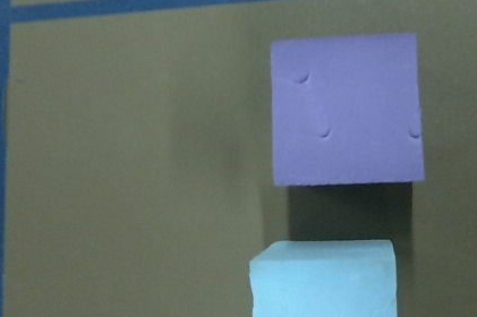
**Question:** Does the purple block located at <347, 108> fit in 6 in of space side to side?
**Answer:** yes

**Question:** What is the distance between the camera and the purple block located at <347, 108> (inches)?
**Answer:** ~8.4 in

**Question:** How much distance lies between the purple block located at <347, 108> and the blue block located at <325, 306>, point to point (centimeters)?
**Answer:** ~7.8 cm

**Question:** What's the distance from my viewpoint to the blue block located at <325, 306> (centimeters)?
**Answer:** ~20.4 cm

